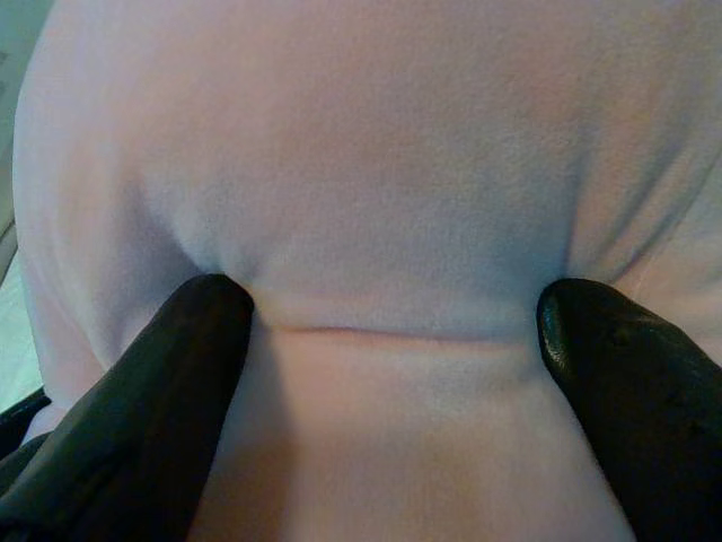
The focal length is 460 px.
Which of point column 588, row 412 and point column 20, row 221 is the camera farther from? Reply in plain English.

Point column 20, row 221 is deeper.

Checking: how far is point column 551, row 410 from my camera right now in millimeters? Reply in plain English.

Looks like 85 millimetres.

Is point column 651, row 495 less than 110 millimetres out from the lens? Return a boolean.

True

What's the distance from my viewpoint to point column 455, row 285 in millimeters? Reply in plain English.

Around 79 millimetres.

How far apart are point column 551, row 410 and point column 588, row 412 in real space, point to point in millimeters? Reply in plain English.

Roughly 6 millimetres.

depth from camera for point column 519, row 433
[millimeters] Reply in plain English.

Roughly 81 millimetres.

